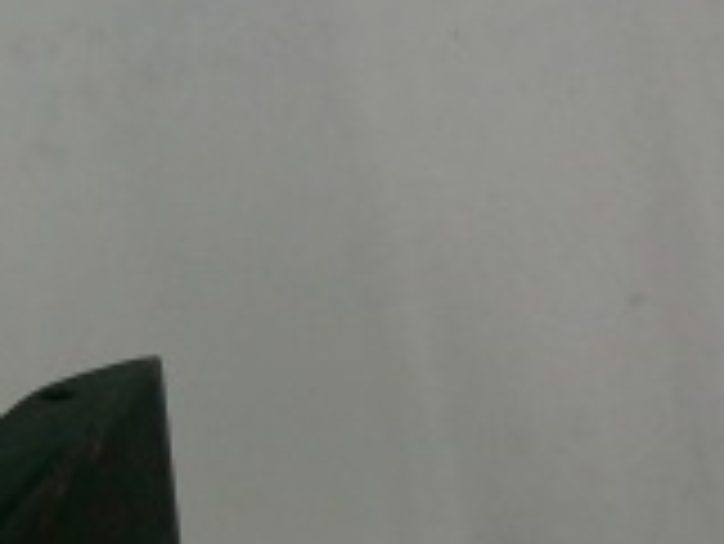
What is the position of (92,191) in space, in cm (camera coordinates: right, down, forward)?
(-4.9, -1.5, 19.2)

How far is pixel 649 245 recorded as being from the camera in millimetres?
174

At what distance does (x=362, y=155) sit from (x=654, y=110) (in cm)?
5.4

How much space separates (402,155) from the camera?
7.22 inches

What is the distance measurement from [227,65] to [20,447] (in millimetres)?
121

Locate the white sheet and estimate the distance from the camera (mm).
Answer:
[550, 150], 179 mm

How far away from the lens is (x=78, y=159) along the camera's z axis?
0.633 feet

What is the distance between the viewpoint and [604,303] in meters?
0.174

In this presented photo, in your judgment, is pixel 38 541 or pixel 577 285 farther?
pixel 577 285

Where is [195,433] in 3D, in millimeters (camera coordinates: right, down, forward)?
(-30, 30, 183)

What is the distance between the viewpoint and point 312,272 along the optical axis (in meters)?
0.183

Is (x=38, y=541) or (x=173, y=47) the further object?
(x=173, y=47)

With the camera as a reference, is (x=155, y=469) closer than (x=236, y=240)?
Yes

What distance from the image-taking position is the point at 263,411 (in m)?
0.182

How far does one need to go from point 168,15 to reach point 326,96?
1.33 inches

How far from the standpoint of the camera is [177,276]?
0.615 feet

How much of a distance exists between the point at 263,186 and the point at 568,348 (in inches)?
2.52

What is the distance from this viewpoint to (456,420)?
0.577 feet
